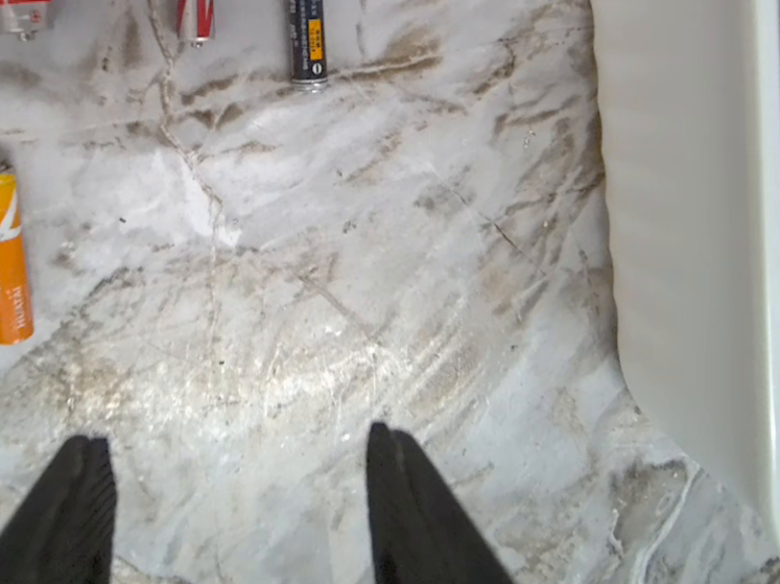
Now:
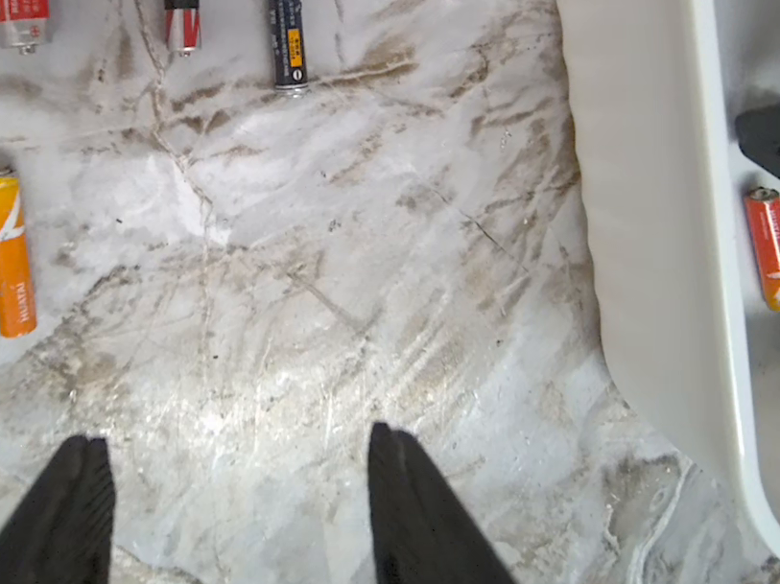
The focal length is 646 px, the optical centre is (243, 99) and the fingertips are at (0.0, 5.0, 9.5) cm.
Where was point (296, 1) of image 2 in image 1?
out of view
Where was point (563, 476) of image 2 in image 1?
[571, 481]
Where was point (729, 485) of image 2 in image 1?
[752, 503]
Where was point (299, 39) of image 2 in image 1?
[320, 31]
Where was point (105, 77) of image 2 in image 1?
[109, 66]
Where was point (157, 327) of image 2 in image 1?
[161, 332]
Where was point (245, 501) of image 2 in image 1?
[248, 509]
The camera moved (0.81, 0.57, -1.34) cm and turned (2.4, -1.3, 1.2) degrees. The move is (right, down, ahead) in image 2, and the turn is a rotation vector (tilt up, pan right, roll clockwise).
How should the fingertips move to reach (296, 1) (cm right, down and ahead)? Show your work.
Match in image 1: out of view, so can't triangulate
Depth by eye ~ 18.9 cm
Right of the camera ~ 1.6 cm
Down from the camera ~ -2.7 cm
From the fingertips = (right, down, depth) - fingertips = (1.6, -2.7, 18.9) - (0.0, 5.0, 9.5) = (1.6, -7.7, 9.4) cm
Would the fingertips close on that exact spot? no
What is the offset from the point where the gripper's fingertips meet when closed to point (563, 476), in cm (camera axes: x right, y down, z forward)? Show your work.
Match in image 1: (571, 481)
Lens distortion: small
Without the rotation = (571, 481) rotated by (-2.4, 1.3, -1.2) degrees = (607, 516)
Parallax in x = 607 - 563 = 44 px
Pixels from centre = 607 - 243 = 364 px
Depth = (focal length * move right - pixels from centre * move ahead) / parallax = (646 * 0.81 - 364 * (-1.34)) / 44 = (523.26 - (-487.76)) / 44 = 1011.02 / 44 = 23.0 cm
Right of the camera ~ 11.4 cm
Down from the camera ~ 12.5 cm
From the fingertips = (right, down, depth) - fingertips = (11.4, 12.5, 23.0) - (0.0, 5.0, 9.5) = (11.4, 7.5, 13.5) cm
Would the fingertips close on that exact spot? no
